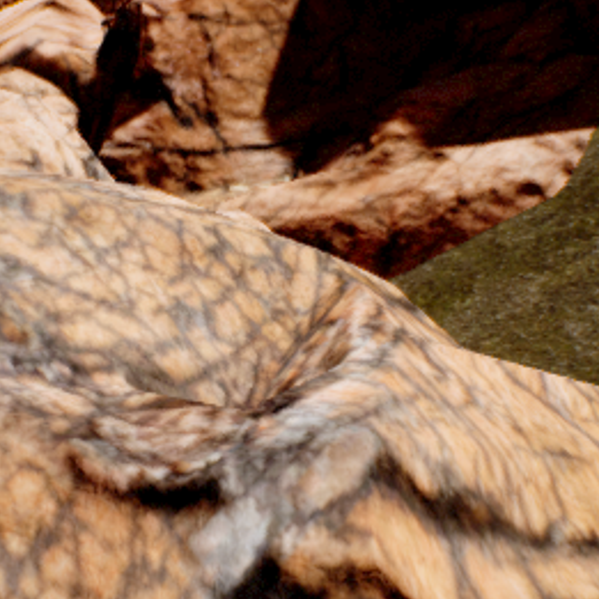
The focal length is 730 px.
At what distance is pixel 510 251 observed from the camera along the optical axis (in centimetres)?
1189

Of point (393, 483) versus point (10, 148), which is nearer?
point (393, 483)

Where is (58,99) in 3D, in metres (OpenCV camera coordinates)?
(-5.75, -4.71, 16.86)

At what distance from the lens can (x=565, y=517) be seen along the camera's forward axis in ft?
17.7

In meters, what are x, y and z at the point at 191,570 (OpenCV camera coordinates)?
(-0.53, 1.29, 3.43)

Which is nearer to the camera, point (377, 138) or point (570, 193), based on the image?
point (570, 193)

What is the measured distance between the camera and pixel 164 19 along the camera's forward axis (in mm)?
15475

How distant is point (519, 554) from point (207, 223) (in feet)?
11.7

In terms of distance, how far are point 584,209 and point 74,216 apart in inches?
339

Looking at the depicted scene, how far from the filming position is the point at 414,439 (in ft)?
14.3

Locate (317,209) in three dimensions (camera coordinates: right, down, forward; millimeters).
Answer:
(240, -1576, 13260)

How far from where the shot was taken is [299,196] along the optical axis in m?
13.5

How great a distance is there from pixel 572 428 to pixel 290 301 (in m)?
2.81

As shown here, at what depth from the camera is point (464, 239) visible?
1250cm

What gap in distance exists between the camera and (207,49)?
15.3m

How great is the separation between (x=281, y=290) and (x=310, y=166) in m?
9.02

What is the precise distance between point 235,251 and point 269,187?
7742 mm

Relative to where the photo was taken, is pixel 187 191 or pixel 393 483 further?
pixel 187 191

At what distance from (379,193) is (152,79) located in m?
5.68

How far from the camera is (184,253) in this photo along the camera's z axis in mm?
6007

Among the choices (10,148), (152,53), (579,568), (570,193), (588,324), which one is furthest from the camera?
(152,53)

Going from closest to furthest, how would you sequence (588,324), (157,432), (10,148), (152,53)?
(157,432) → (588,324) → (10,148) → (152,53)

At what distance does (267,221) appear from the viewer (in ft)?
44.5
